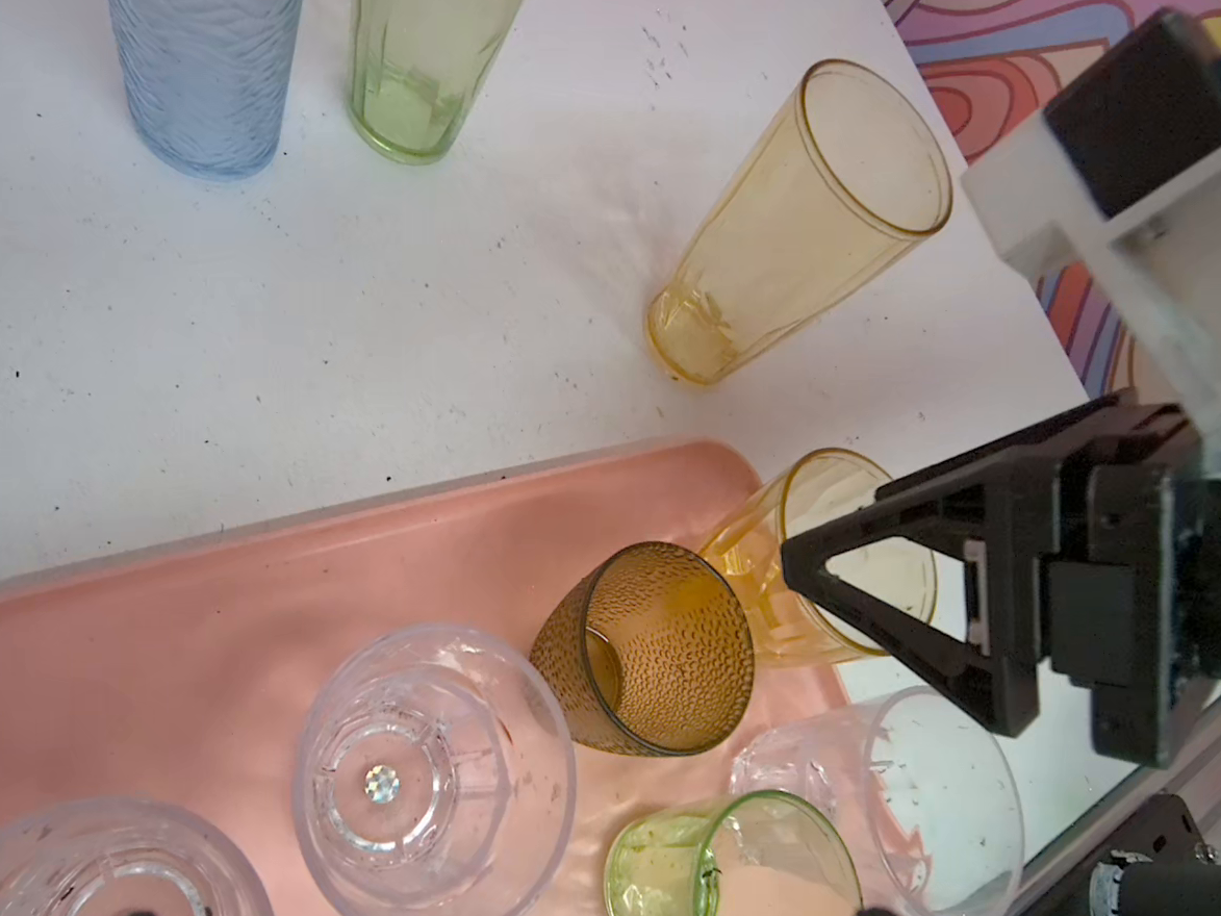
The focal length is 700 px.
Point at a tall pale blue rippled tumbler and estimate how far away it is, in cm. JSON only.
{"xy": [206, 3], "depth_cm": 25.1}
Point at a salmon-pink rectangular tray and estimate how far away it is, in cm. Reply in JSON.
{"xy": [137, 676], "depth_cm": 25.8}
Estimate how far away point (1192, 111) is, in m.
0.14
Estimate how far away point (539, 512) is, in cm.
34.2
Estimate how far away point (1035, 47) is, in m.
0.60
